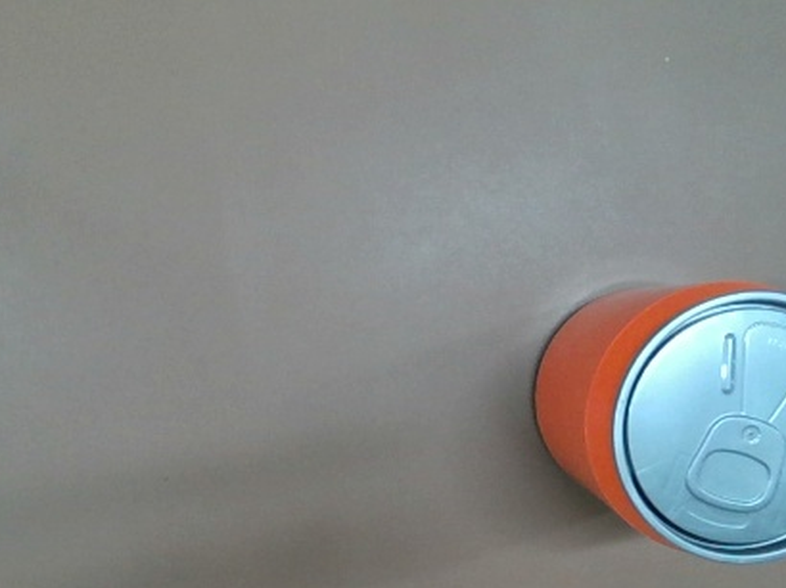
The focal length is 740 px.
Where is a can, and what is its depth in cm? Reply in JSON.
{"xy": [716, 407], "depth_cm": 44.2}
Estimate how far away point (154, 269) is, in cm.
64.0
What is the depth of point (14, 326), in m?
0.651
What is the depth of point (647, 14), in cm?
60.1
